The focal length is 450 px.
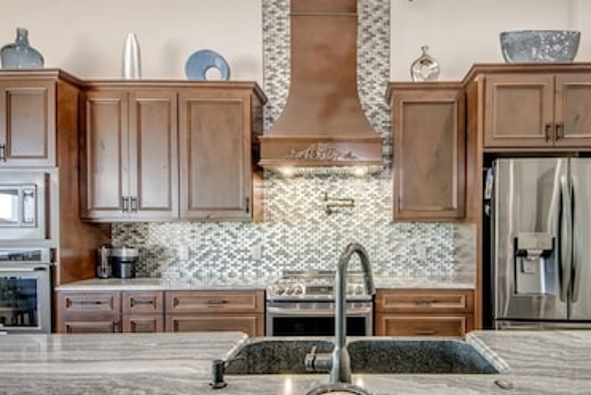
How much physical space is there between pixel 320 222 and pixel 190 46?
1768 mm

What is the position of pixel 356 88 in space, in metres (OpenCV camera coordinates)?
(0.45, -0.77, 3.24)

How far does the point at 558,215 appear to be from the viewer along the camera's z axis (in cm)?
265

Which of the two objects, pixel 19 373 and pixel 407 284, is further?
pixel 407 284

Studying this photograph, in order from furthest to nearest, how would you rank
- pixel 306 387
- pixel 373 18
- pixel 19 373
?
pixel 373 18 > pixel 19 373 > pixel 306 387

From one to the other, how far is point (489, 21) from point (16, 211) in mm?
3769

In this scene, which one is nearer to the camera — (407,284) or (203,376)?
(203,376)

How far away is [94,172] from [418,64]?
2.54 m

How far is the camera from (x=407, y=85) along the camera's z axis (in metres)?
3.23

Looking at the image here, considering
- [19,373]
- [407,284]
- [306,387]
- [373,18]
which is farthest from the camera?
[373,18]

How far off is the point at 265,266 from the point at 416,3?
8.03ft

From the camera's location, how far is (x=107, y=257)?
371cm

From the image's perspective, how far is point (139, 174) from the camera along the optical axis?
3.48 metres

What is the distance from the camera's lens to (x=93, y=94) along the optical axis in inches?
140

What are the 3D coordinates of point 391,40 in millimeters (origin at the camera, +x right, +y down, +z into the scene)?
(790, -1255, 3629)

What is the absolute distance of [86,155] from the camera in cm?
354

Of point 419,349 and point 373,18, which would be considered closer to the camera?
point 419,349

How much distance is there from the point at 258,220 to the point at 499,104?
2.01 metres

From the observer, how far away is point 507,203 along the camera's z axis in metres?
2.74

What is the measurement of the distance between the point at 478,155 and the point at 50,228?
2.96 metres

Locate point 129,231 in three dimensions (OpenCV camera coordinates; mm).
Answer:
(-1321, 293, 3862)

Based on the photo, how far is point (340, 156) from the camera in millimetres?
3121

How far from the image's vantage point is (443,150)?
3.19 m
